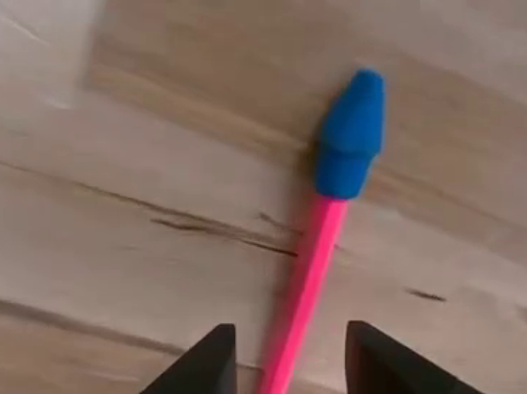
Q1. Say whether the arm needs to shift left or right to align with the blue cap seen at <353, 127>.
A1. right

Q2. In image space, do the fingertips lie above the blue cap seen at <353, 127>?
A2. no

